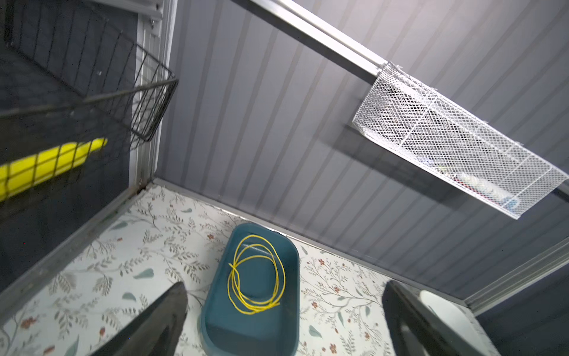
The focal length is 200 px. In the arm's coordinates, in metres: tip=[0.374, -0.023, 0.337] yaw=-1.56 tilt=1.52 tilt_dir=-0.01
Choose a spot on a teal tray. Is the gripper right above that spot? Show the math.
Teal tray: at (246, 333)
Spot straight below the gripper: below the picture
Error right in the picture ≈ 0.062 m
Error up in the picture ≈ 0.126 m
Picture right, in the arm's axes = (cos(yaw), sin(yaw)) = (cos(-1.56), sin(-1.56)) = (0.011, -1.000)
Picture up, in the arm's axes = (-sin(yaw), cos(yaw)) = (1.000, 0.011)
Move = error right * picture right + error up * picture up = 0.062 * (0.011, -1.000) + 0.126 * (1.000, 0.011) = (0.127, -0.061) m
Goal = tip + move = (0.374, -0.023) + (0.127, -0.061) = (0.501, -0.084) m
Distance to move = sqrt(0.127^2 + (-0.061)^2) = 0.141 m
Lined up (within 0.02 m)? 0.141 >= 0.02, so no
